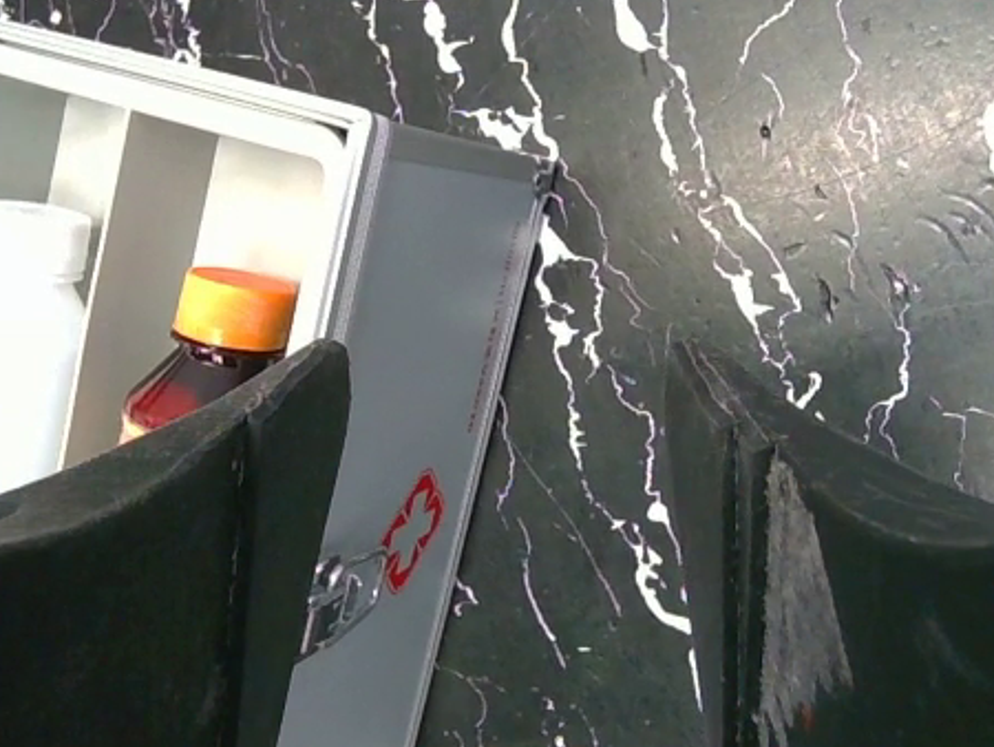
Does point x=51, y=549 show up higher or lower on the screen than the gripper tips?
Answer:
lower
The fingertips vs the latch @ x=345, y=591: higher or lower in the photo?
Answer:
higher
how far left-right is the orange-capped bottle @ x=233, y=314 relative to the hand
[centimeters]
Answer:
left: 7.1
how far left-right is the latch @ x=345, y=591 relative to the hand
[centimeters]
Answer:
left: 4.6
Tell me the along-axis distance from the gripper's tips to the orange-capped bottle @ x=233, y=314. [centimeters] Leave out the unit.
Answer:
4.7
